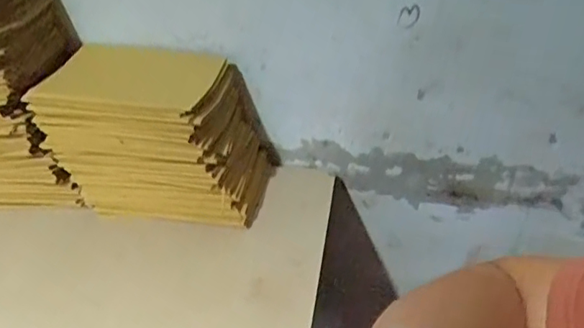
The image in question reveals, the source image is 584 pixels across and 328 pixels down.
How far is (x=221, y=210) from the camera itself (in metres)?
0.622

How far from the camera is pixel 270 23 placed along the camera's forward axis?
0.662m

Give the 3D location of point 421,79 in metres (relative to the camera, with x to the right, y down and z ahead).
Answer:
(0.168, -0.109, 0.690)

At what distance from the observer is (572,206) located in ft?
2.350

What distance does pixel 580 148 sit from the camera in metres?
0.664

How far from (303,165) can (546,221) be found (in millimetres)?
345

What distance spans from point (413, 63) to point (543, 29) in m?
0.175

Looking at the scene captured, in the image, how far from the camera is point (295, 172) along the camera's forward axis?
73.3cm

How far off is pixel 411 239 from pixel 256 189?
0.269 m

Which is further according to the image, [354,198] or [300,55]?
[354,198]

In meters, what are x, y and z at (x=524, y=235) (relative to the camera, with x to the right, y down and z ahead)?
(0.332, 0.102, 0.763)

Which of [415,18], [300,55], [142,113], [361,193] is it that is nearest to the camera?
[142,113]

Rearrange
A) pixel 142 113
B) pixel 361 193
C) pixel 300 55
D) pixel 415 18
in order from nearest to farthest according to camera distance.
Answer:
pixel 142 113
pixel 415 18
pixel 300 55
pixel 361 193

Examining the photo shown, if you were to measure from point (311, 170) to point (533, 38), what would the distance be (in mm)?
323

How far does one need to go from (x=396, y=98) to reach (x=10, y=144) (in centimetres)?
47.9

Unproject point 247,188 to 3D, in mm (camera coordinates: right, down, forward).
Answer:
(-56, 31, 667)

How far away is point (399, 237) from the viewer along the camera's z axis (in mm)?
810

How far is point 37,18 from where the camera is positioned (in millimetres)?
619

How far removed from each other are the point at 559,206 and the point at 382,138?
25.5cm

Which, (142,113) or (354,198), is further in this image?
(354,198)

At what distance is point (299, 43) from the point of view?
0.668m

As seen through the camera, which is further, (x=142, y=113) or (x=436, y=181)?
(x=436, y=181)

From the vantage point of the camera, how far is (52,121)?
59.0 centimetres
